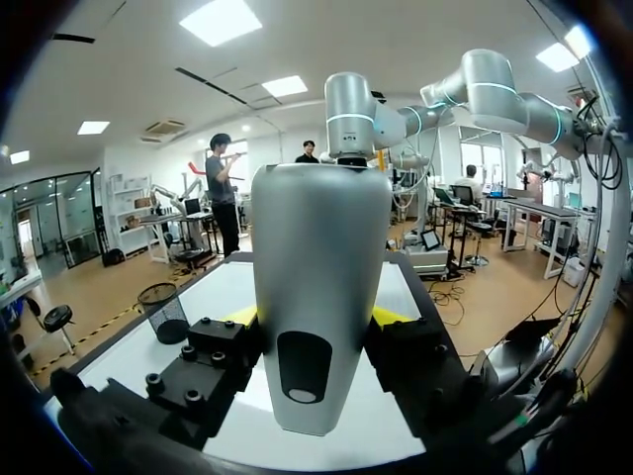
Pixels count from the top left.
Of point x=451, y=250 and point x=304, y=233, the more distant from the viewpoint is point x=451, y=250.
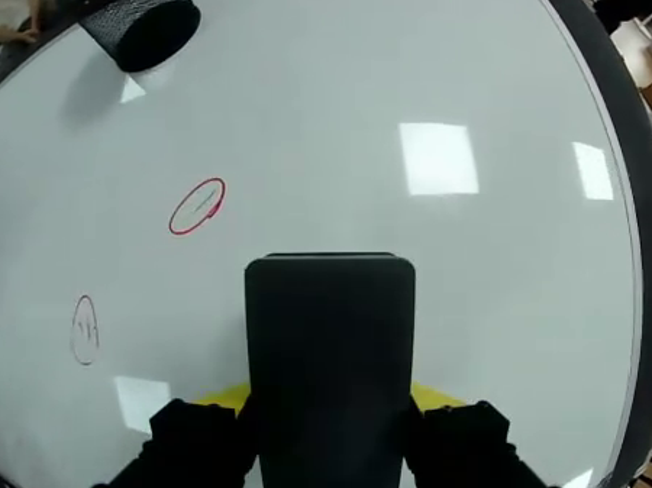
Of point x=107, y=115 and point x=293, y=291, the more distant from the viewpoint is point x=107, y=115.
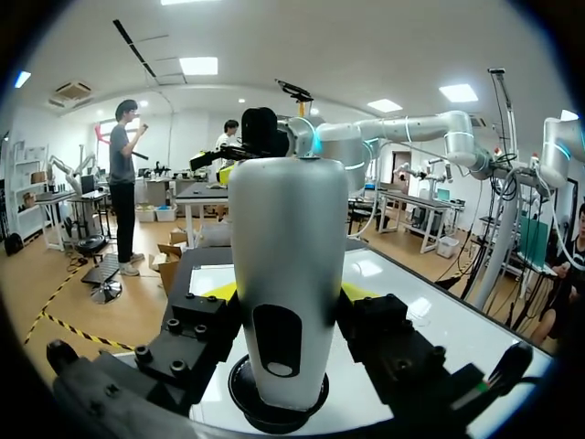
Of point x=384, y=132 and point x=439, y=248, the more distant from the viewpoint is point x=439, y=248.
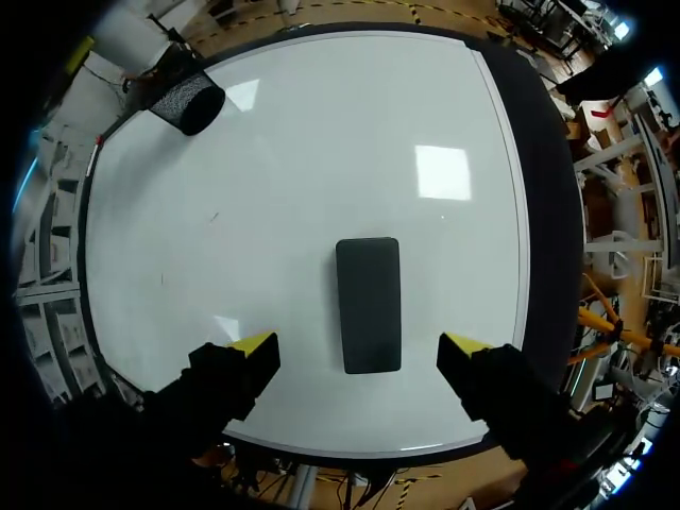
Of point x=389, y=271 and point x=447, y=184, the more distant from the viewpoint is point x=447, y=184.
